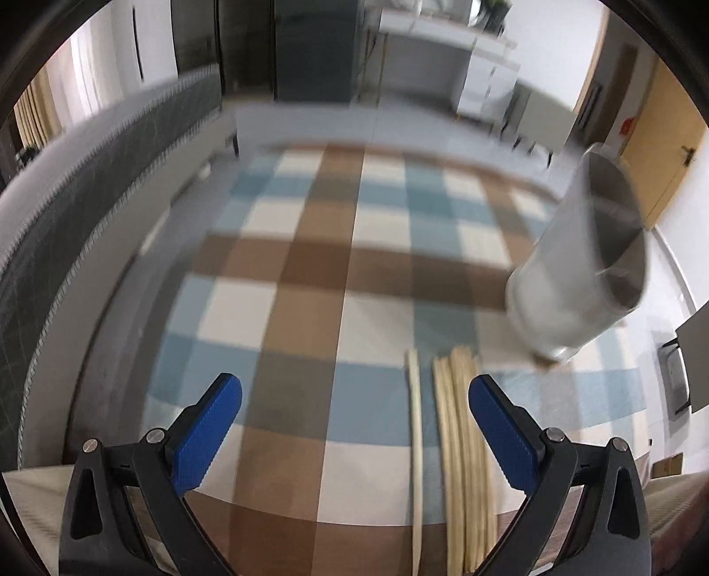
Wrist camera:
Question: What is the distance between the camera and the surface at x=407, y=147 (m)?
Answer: roughly 1.126 meters

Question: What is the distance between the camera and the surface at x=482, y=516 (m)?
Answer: roughly 0.146 meters

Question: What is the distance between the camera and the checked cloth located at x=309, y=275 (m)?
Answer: roughly 0.255 meters

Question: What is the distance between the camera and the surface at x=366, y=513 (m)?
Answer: roughly 0.151 meters

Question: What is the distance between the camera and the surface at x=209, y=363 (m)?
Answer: roughly 0.201 meters

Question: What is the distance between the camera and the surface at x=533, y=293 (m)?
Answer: roughly 0.199 meters

